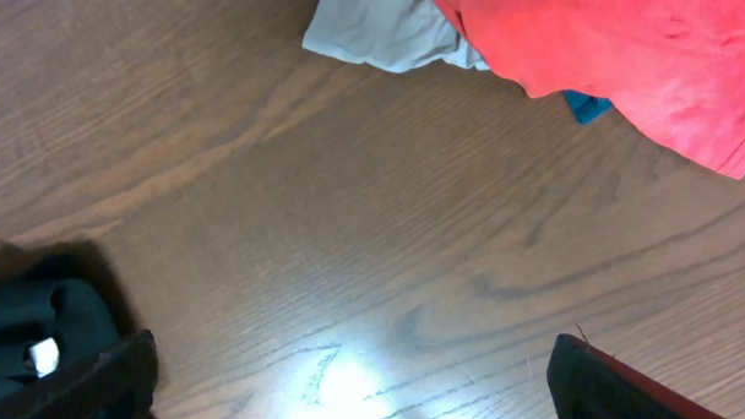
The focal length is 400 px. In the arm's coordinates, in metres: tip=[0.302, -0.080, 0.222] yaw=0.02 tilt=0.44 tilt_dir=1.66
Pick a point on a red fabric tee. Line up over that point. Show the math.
Red fabric tee: at (652, 54)
Where the gripper would land: (364, 264)
Gap right in the picture ≈ 0.191 m
Gap up in the picture ≈ 0.145 m
Picture right, in the arm's axes = (cos(yaw), sin(yaw)) = (cos(0.02), sin(0.02)) = (1.000, 0.020)
Picture up, in the arm's axes = (-sin(yaw), cos(yaw)) = (-0.020, 1.000)
Move = gap right × picture right + gap up × picture up = 0.191 × (1.000, 0.020) + 0.145 × (-0.020, 1.000) = (0.188, 0.149) m
Goal = tip + move = (0.302, -0.080) + (0.188, 0.149) = (0.490, 0.069) m
Distance to move = √(0.188² + 0.149²) = 0.240 m
Lined up before moving (within 0.02 m)? 0.240 ≥ 0.02, so no
